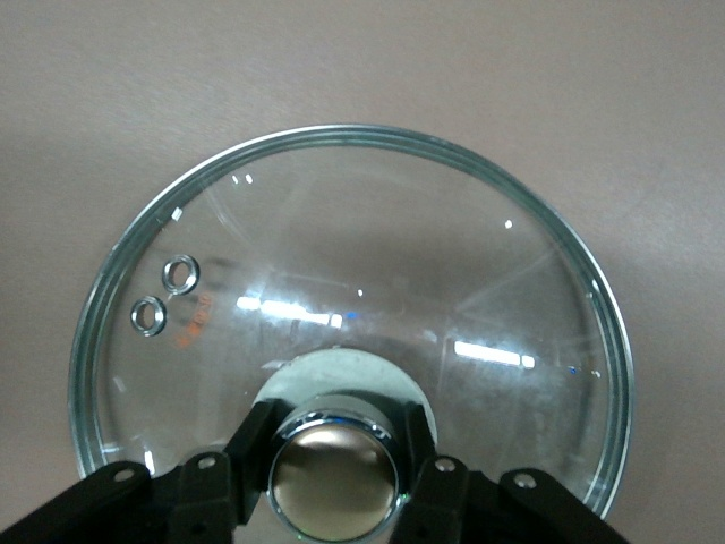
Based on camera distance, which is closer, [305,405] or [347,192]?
[305,405]

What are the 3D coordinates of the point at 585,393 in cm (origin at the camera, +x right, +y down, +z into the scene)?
(9.1, 4.8, 18.1)

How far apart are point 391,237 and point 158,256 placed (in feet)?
0.315

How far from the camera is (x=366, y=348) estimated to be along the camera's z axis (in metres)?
0.181

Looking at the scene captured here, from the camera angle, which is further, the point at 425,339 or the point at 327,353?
the point at 425,339

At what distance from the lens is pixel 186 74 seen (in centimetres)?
17.9

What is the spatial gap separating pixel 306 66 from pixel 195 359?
130 mm

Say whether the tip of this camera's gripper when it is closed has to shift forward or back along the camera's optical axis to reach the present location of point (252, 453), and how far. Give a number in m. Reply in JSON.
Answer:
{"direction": "back", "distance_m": 0.034}

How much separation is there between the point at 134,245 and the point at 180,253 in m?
0.019

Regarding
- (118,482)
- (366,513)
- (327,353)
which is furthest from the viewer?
(327,353)

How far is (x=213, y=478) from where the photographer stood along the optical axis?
107mm

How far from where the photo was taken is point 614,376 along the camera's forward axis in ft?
0.582

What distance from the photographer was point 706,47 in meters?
0.177

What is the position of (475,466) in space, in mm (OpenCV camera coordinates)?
(47, 81, 187)

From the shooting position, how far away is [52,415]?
20.4cm

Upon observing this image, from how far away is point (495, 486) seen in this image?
113mm

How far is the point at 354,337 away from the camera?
0.593 ft

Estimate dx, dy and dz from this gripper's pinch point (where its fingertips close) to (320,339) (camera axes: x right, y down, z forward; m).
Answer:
(-0.009, -0.036, 0.017)

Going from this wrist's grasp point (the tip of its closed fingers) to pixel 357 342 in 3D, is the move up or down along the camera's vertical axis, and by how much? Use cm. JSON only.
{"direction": "up", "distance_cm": 3.5}

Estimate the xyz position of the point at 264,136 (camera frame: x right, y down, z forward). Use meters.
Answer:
(-0.042, -0.058, 0.181)

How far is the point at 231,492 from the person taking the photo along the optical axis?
0.100 meters

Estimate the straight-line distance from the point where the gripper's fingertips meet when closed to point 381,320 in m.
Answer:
0.050

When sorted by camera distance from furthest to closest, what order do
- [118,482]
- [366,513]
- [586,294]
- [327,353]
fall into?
1. [586,294]
2. [327,353]
3. [366,513]
4. [118,482]

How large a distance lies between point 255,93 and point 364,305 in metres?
0.098

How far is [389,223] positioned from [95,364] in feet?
0.444

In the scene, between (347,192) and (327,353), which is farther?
(347,192)

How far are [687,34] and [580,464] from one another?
181 mm
